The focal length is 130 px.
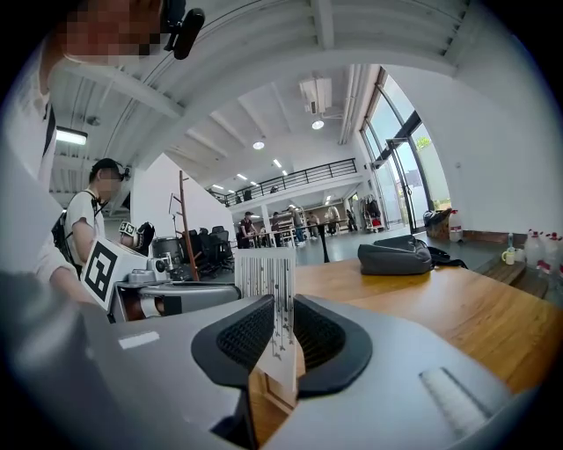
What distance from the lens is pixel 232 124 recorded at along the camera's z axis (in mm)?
4115

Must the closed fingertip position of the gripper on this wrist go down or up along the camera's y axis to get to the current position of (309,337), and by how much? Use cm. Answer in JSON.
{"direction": "down", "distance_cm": 2.4}

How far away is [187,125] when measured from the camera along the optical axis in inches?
100.50

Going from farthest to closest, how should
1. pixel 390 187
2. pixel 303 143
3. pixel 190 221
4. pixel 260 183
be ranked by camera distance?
1. pixel 260 183
2. pixel 303 143
3. pixel 390 187
4. pixel 190 221

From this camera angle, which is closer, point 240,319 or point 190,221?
point 240,319

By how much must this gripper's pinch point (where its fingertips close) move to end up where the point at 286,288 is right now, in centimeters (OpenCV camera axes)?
(1.0, -0.1, 0.1)

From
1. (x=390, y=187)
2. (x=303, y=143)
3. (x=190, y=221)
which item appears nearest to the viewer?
(x=190, y=221)

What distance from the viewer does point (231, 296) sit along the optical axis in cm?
12.4

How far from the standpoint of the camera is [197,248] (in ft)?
8.694

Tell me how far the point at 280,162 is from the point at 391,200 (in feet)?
15.712

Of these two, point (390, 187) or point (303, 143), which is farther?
point (303, 143)

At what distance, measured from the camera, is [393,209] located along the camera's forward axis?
3522 millimetres

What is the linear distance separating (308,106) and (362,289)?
5.302 meters

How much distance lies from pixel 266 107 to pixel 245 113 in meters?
0.765

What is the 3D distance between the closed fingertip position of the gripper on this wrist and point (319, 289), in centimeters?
47.0

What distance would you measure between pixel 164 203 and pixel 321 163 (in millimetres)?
5988

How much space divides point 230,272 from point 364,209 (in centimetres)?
514.5

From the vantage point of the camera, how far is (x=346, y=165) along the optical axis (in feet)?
17.884

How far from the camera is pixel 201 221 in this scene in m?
3.338

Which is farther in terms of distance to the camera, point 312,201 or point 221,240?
point 312,201

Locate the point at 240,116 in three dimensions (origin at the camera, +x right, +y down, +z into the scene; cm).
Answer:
(-154.2, -409.9, 389.2)

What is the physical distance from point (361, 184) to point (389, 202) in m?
2.032

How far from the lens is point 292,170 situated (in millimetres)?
5973

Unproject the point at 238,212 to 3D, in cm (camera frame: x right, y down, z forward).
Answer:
(-210.6, -76.8, 616.5)

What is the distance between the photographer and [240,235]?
3.705 meters

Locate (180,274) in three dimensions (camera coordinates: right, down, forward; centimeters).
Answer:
(-102.2, 46.6, 110.1)

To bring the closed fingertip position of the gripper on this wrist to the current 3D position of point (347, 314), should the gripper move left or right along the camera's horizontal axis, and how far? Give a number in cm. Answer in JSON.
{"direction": "right", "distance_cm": 4.4}
